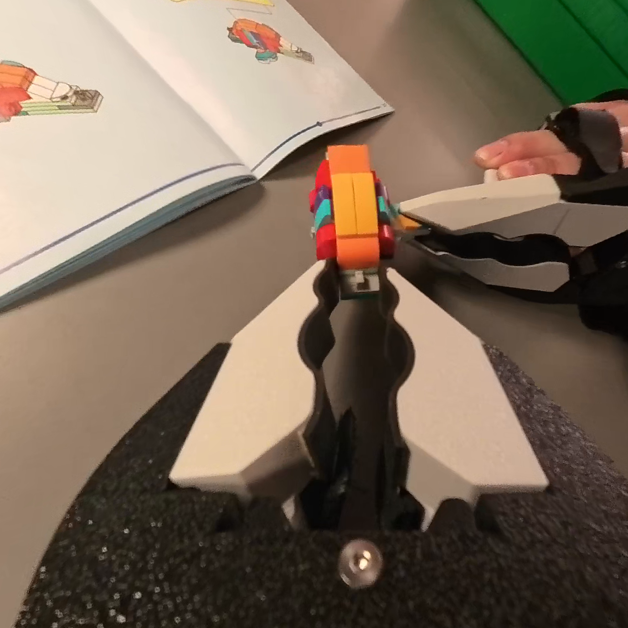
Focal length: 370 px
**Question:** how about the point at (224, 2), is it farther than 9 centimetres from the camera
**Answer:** yes

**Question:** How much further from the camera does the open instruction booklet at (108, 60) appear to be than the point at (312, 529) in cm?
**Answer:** 3.8

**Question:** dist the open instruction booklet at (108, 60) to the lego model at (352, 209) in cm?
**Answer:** 12.8

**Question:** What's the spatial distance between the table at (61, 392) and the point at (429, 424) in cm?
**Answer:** 11.4

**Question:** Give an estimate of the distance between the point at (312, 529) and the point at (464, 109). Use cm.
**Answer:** 30.1

